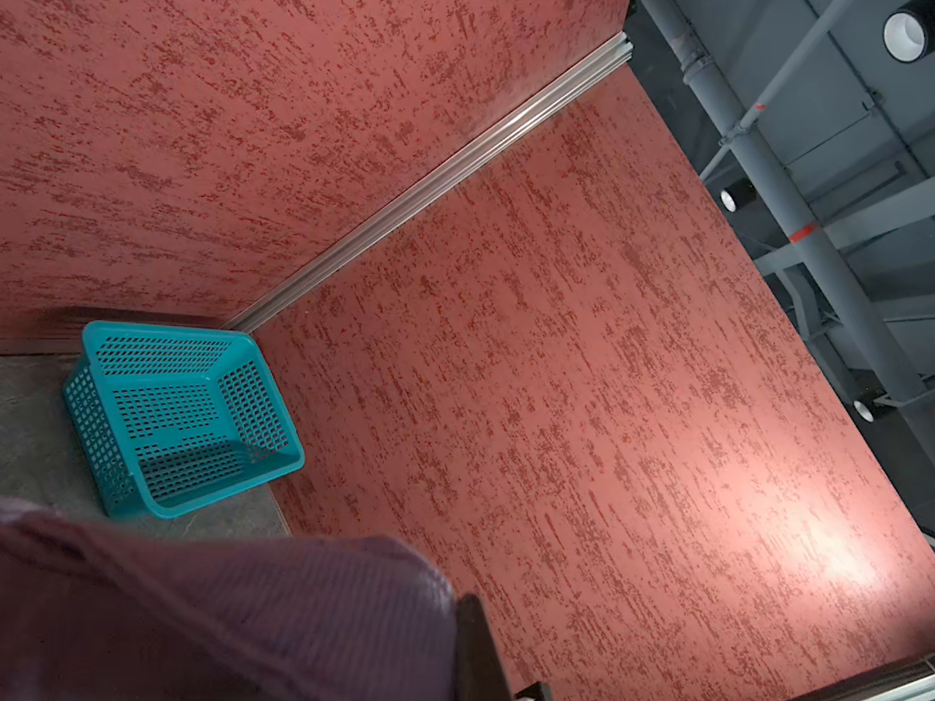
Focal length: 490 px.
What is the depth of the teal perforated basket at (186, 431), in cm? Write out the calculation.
True span ≈ 32.9 cm
Edges: (81, 439), (269, 371)
Span in the image = sqrt((269 - 81)^2 + (439 - 371)^2) = 200 px
Distance from the camera = focal length * true span / span in the image = 490 * 32.9 / 200 = 80.6 cm
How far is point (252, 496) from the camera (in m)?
0.91
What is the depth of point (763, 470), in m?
0.79
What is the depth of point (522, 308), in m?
0.89
